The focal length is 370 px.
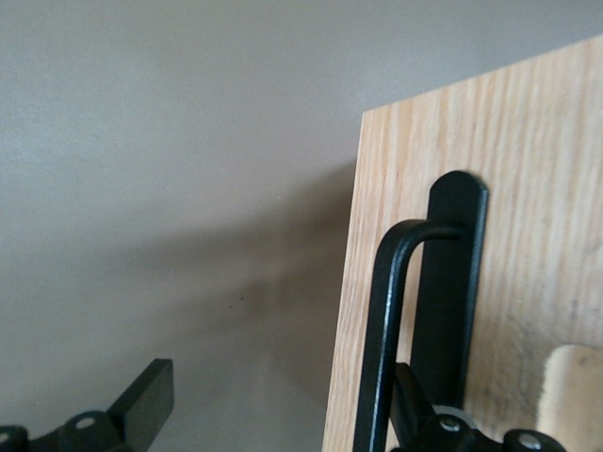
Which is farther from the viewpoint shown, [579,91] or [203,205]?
[203,205]

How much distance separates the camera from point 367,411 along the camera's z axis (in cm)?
13.4

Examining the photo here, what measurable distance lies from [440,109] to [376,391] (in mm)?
132

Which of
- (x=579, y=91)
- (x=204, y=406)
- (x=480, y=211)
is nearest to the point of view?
(x=579, y=91)

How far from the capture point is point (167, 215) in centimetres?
33.3

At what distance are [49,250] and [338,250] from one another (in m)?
0.274

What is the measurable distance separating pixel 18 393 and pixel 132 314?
10.8 cm

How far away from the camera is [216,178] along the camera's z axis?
34.6cm

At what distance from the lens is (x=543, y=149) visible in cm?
13.4

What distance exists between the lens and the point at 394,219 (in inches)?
7.77

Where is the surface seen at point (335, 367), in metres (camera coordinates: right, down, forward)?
(0.020, 0.087, 0.233)

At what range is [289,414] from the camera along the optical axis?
1.351ft

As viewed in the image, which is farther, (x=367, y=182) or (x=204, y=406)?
(x=204, y=406)

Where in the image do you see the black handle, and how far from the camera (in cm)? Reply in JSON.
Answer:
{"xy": [391, 321], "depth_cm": 13.3}

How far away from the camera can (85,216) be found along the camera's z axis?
1.018 feet

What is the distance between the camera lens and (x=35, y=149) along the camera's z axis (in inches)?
11.57

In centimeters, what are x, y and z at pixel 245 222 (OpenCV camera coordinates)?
(-5.8, -0.8, 36.3)

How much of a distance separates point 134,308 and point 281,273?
0.144 m
